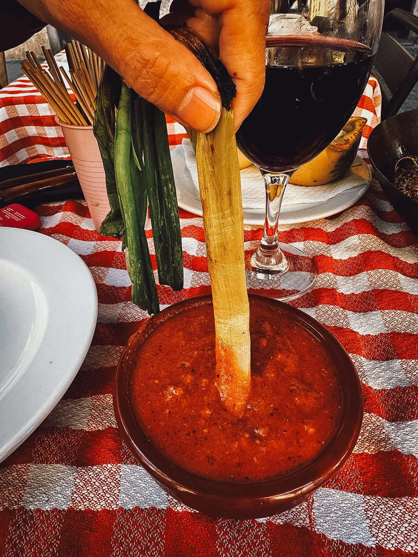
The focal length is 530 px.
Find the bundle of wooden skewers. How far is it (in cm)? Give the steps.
Location: (76, 81)
Edge pixels: (42, 47), (92, 122)
Size in the image = √((92 - 42)² + (122 - 47)²) = 90 px
True size ≈ 7.9 cm
Distance = focal length × true size / size in the image = 530 × 7.9 / 90 = 46.5 cm
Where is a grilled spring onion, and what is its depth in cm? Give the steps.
Location: (225, 259)
Edge pixels: (223, 108), (236, 415)
Size in the image = √((236 - 223)² + (415 - 108)²) = 307 px
True size ≈ 16.9 cm
Distance = focal length × true size / size in the image = 530 × 16.9 / 307 = 29.2 cm
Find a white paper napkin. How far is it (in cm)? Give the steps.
Location: (290, 193)
Edge pixels: (190, 172), (364, 184)
Size in the image = √((364 - 190)² + (184 - 172)²) = 174 px
True size ≈ 18.4 cm
Distance = focal length × true size / size in the image = 530 × 18.4 / 174 = 56.0 cm
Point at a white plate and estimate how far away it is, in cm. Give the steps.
Location: (255, 213)
Edge pixels: (176, 186), (347, 208)
Size in the image = √((347 - 176)² + (208 - 186)²) = 172 px
True size ≈ 17.7 cm
Distance = focal length × true size / size in the image = 530 × 17.7 / 172 = 54.5 cm
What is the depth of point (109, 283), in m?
0.47
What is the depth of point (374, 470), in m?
0.34
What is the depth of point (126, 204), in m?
0.30
